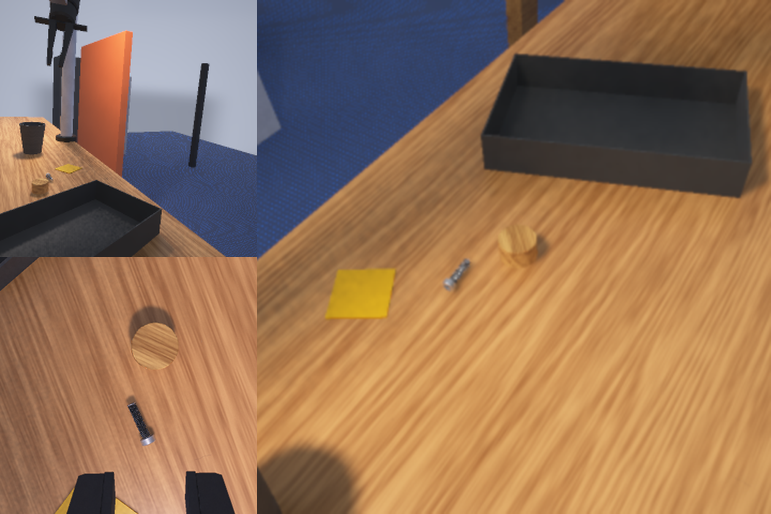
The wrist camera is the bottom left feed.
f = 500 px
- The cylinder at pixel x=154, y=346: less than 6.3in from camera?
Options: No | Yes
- No
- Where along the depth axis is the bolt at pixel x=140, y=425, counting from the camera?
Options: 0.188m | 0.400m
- 0.400m
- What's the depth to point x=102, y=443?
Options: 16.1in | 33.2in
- 16.1in
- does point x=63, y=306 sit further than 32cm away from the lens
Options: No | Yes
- Yes
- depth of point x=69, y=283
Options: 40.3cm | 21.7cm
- 40.3cm
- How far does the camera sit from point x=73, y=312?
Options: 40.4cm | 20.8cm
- 40.4cm
